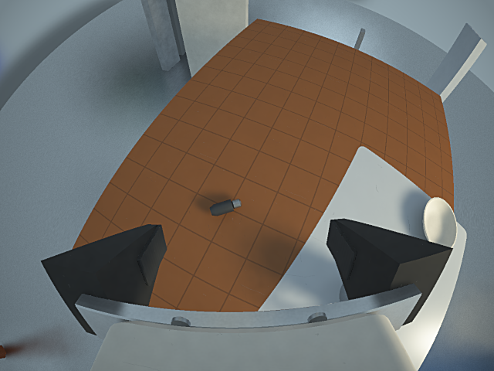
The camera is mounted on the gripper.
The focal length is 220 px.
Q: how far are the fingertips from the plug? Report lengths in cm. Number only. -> 22.0
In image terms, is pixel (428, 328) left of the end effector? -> no
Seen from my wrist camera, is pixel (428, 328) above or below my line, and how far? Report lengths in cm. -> 27.1 down
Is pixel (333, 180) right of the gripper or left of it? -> right
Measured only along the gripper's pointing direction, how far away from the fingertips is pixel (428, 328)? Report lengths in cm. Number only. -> 4.6
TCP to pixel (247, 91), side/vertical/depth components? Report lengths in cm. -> 0.9 to the right / 9.5 up / 39.3 forward
